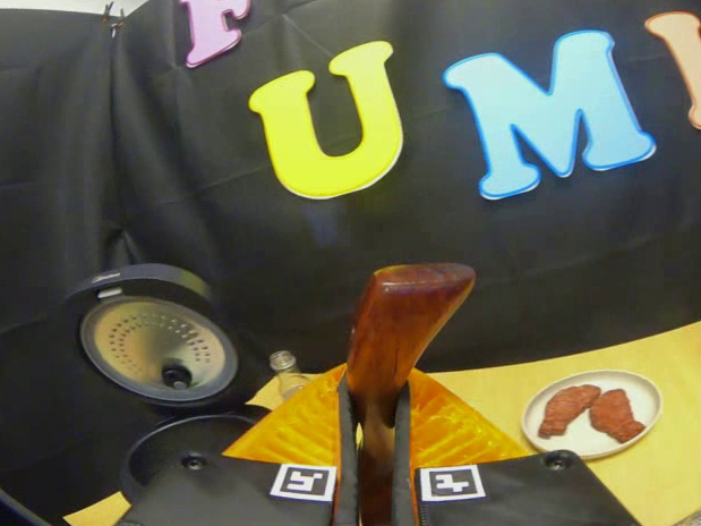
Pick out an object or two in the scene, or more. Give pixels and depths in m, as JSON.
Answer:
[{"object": "wooden spoon", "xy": [400, 329], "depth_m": 0.099}]

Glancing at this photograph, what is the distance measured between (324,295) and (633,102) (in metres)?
0.850

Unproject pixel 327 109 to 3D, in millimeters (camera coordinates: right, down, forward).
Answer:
(-54, -379, 731)

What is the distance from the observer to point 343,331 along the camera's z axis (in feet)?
2.789

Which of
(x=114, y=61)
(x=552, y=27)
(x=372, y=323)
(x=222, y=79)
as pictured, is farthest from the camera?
(x=114, y=61)

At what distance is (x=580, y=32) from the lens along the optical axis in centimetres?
50.1

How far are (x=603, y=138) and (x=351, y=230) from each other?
1.907 feet

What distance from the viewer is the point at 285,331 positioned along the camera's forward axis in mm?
899

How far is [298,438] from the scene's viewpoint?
9.5cm

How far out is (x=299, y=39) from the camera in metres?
0.713

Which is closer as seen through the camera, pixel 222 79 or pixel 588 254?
pixel 588 254

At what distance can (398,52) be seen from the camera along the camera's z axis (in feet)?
2.129

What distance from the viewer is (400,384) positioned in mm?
112

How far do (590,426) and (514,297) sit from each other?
1.233 feet

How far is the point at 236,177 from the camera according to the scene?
0.839m

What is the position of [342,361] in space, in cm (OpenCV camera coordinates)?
(-2.2, 27.8, 87.6)

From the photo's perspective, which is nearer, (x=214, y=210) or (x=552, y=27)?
(x=552, y=27)

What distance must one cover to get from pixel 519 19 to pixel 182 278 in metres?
0.824
